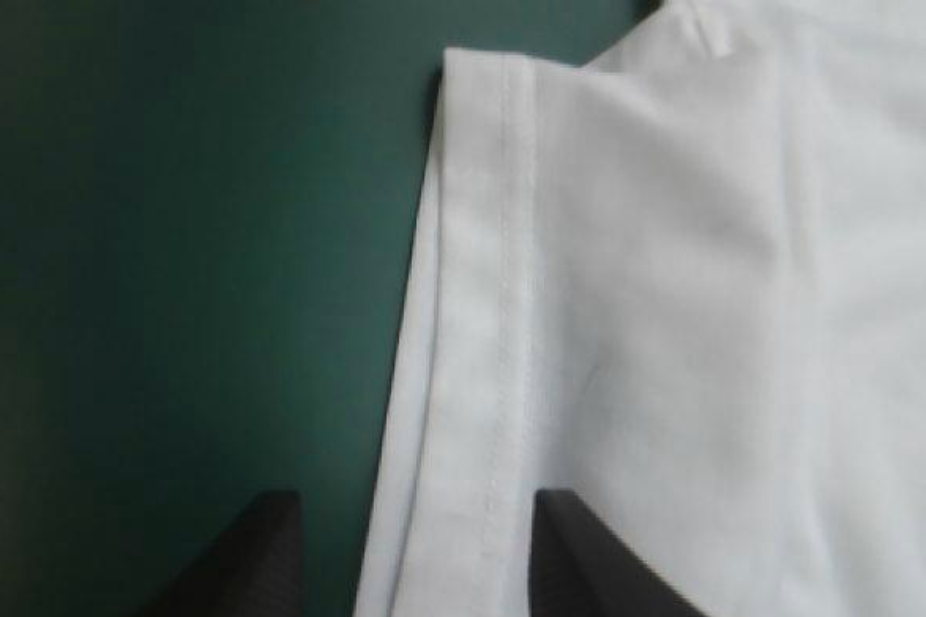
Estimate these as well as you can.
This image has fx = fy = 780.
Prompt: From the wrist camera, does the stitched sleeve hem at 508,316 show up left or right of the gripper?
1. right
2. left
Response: 1

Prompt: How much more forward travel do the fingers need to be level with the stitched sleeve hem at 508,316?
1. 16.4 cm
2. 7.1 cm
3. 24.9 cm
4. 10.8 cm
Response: 2

